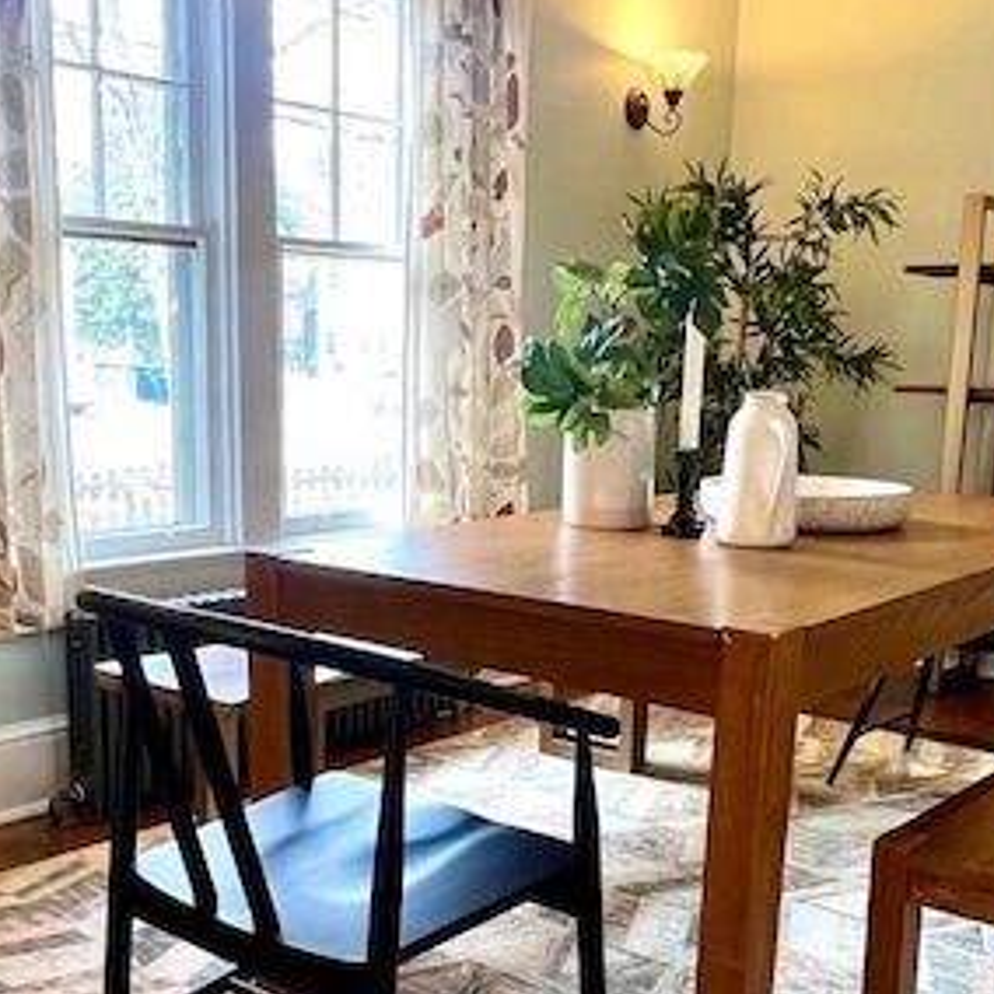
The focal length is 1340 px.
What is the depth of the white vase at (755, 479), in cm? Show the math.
Endpoints: (761, 390), (753, 550)
Real span ≈ 26.0 cm
Apparent span = √((761 − 753)² + (550 − 390)²) = 160 px
Distance = focal length × real span / apparent span = 1340 × 26.0 / 160 = 217.8 cm
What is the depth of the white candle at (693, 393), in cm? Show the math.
Endpoints: (696, 326), (687, 453)
Real span ≈ 19.8 cm
Apparent span = √((696 − 687)² + (453 − 326)²) = 127 px
Distance = focal length × real span / apparent span = 1340 × 19.8 / 127 = 208.9 cm
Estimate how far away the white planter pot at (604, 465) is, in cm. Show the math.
Endpoints: (617, 410), (617, 532)
Real span ≈ 21.7 cm
Apparent span = 532 − 410 = 122 px
Distance = focal length × real span / apparent span = 1340 × 21.7 / 122 = 238.3 cm
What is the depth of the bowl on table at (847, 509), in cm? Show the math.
Endpoints: (795, 504), (911, 509)
Real span ≈ 20.7 cm
Apparent span = √((911 − 795)² + (509 − 504)²) = 116 px
Distance = focal length × real span / apparent span = 1340 × 20.7 / 116 = 239.1 cm
